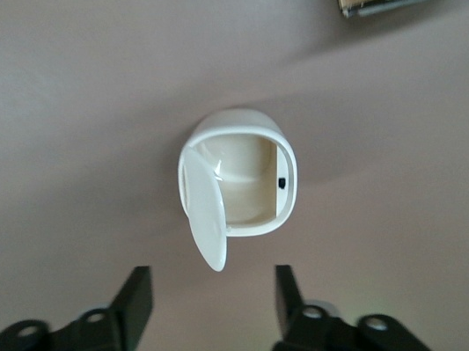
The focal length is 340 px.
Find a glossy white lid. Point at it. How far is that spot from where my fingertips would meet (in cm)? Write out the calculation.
Where the fingertips would meet: at (215, 271), depth ≈ 15.5 cm
Glossy white lid: at (204, 200), depth ≈ 38.3 cm
Forward = object depth − fingertip depth = 38.3 − 15.5 = 22.8 cm
Right of the fingertips ≈ -2.7 cm
Down from the fingertips ≈ -0.2 cm
Straight-line distance = √(forward² + right² + down²) = √(22.8² + (-2.7)² + (-0.2)²) = 23.0 cm
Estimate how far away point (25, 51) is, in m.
0.45
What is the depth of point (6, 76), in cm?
46.2
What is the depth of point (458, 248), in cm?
55.2
